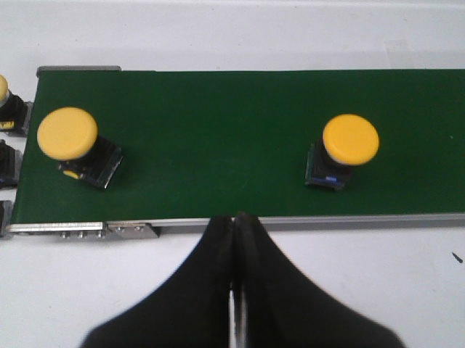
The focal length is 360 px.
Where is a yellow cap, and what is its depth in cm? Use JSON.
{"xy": [351, 139], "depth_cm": 25.1}
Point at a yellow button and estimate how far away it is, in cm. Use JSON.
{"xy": [3, 83], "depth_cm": 32.4}
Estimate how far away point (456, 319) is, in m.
0.34
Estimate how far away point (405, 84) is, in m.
0.35
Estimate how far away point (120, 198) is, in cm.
29.7
